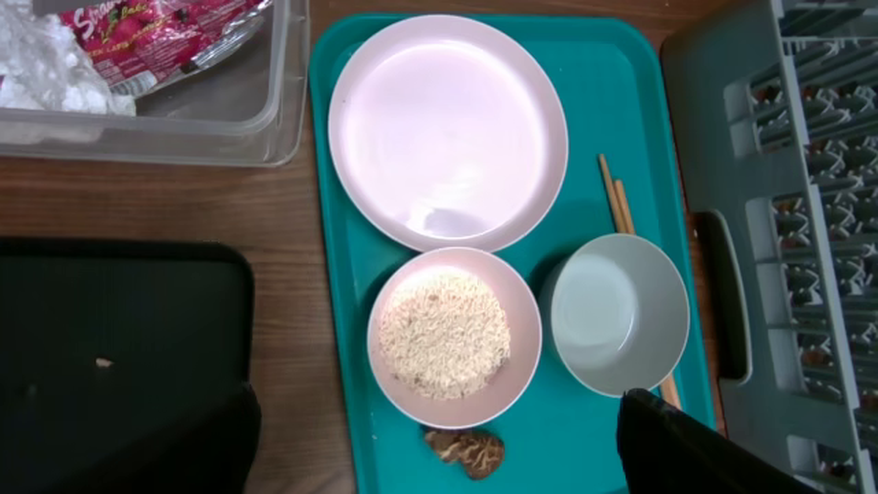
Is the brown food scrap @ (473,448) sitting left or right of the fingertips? That's right.
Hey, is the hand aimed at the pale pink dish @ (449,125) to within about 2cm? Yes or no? Yes
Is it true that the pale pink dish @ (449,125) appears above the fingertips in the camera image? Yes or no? Yes.
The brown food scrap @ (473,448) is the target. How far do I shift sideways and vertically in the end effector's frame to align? You'd move 2.4cm right and 19.2cm down.
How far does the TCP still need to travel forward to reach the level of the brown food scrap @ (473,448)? 14.8cm from the fingertips.
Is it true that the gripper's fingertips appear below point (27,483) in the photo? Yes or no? No.
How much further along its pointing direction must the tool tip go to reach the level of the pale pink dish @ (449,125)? Roughly 29.1cm.
